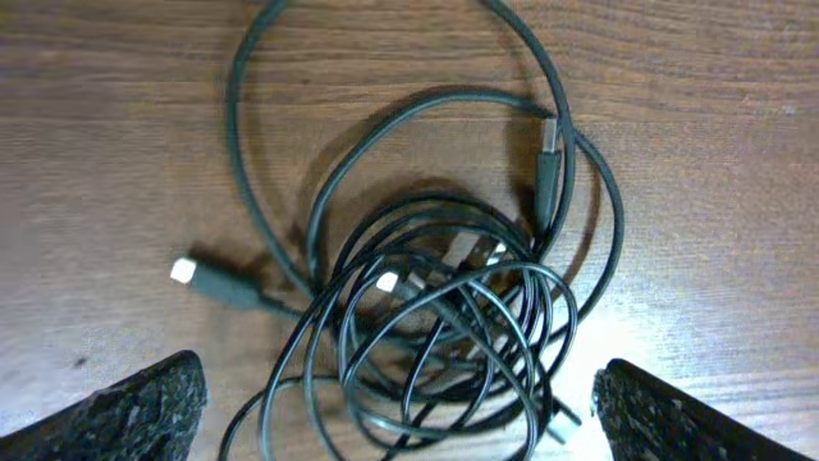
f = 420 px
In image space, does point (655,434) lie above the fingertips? No
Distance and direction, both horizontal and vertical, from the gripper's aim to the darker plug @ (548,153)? 5.5 centimeters right, then 2.8 centimeters up
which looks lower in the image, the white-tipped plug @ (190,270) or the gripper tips The gripper tips
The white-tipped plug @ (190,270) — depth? 15.0 centimeters
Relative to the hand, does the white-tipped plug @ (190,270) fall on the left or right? Left
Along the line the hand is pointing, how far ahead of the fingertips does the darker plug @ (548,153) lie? 9.1 centimeters
